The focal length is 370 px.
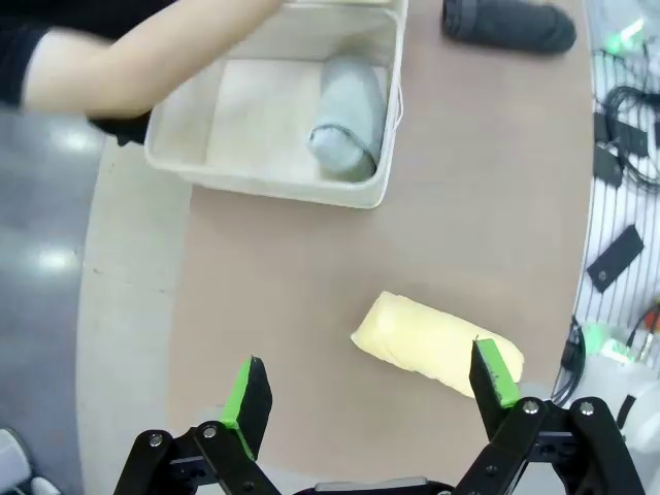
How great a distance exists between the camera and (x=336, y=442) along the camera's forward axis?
0.509 metres

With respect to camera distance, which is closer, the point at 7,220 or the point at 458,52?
the point at 458,52

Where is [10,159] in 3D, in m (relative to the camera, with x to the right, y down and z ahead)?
(-1.982, -0.580, 1.668)

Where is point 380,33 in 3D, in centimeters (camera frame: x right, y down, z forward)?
(6.3, -27.0, 40.4)

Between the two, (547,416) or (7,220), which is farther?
(7,220)

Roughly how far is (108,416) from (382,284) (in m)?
1.755

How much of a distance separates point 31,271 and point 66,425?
35.42 inches

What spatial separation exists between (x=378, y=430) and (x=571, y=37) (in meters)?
0.652

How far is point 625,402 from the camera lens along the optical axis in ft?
1.352

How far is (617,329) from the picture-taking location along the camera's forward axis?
57.1 cm

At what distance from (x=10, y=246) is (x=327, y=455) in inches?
88.73

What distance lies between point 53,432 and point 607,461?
2553 millimetres

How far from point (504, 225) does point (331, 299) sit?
0.263 metres

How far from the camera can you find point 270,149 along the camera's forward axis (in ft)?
1.698

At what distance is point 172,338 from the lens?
544 mm

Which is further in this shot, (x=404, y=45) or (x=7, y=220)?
(x=7, y=220)

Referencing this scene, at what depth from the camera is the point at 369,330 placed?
0.439 meters

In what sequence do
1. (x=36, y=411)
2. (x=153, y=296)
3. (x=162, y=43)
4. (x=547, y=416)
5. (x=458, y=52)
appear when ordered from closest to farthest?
(x=547, y=416)
(x=162, y=43)
(x=458, y=52)
(x=153, y=296)
(x=36, y=411)

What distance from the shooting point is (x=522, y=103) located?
1.544 ft

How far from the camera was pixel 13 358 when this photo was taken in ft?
5.482

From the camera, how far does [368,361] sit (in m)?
0.504

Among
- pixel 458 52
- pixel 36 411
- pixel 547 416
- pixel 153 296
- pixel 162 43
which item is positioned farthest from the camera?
pixel 36 411

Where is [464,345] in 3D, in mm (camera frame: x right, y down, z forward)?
(166, 114, 428)
